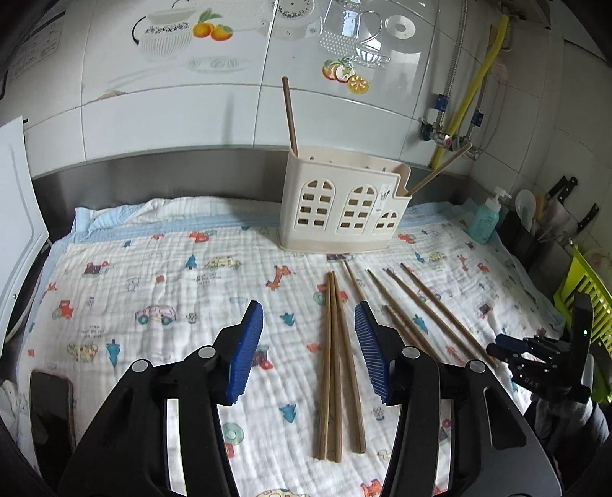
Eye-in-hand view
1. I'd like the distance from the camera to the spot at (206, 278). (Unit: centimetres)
27.5 cm or so.
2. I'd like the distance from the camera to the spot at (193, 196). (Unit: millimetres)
It's roughly 369 mm from the lens.
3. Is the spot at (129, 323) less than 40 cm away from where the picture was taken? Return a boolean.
true
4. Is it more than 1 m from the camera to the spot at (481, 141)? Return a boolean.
false
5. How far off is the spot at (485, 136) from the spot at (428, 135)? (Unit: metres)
Roughly 0.285 m in a straight line.
